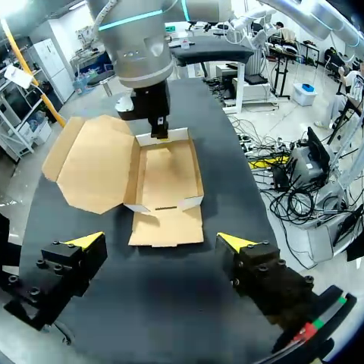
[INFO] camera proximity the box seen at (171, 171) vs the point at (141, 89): point at (141, 89)
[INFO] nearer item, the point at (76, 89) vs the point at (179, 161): point at (179, 161)
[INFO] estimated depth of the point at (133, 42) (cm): 14
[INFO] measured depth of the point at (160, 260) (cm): 26
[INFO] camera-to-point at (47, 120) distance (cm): 206
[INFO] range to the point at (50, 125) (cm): 232
